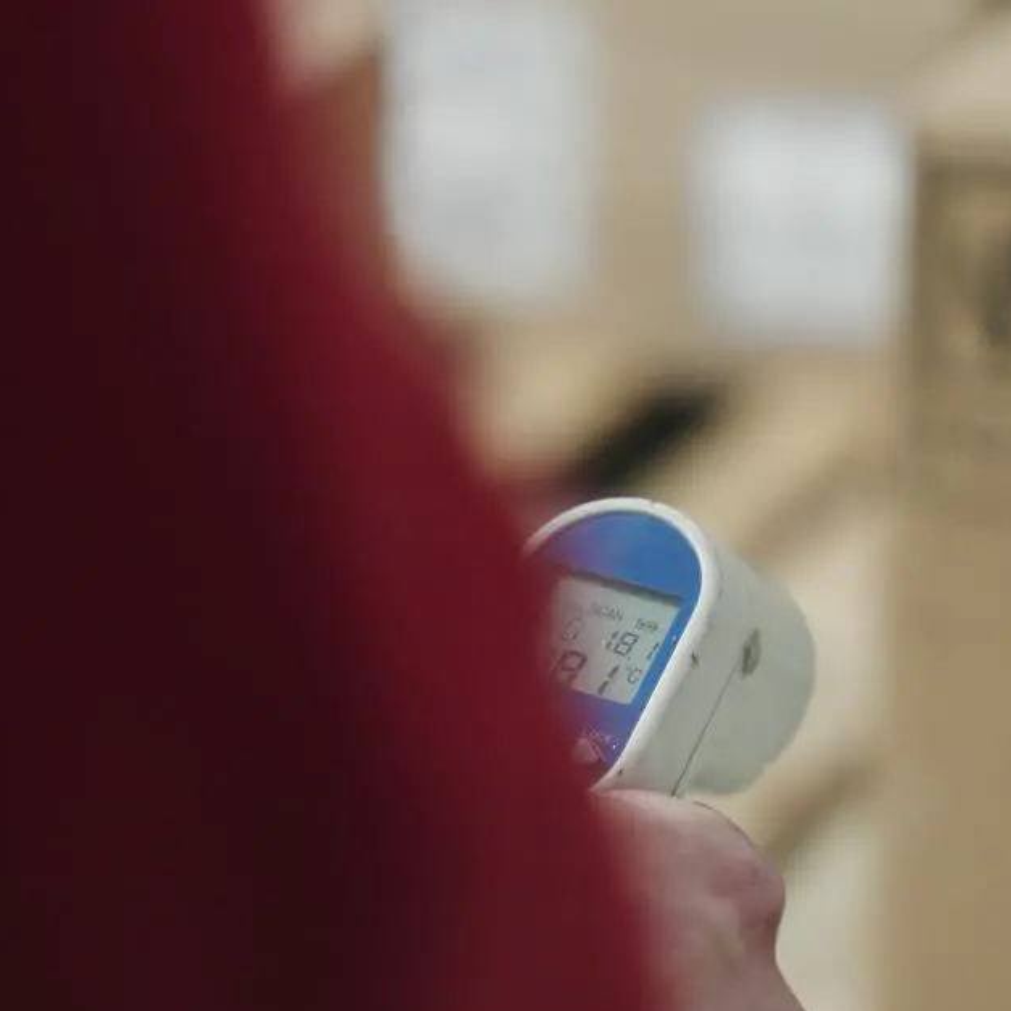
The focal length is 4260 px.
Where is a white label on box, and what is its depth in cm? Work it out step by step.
Pixel: (802, 219)
Edge pixels: (796, 100), (807, 343)
Apparent size = sqrt((807 - 796)^2 + (343 - 100)^2) = 243 px
Physical size ≈ 10.2 cm
Distance from the camera = focal length * physical size / apparent size = 4260 * 10.2 / 243 = 178.8 cm
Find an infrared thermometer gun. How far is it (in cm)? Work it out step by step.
Pixel: (667, 651)
Edge pixels: (569, 511), (755, 776)
Apparent size = sqrt((755 - 569)^2 + (776 - 511)^2) = 324 px
Physical size ≈ 7.6 cm
Distance from the camera = focal length * physical size / apparent size = 4260 * 7.6 / 324 = 99.9 cm
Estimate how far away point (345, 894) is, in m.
0.789
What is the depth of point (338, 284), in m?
0.767
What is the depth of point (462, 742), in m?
0.789
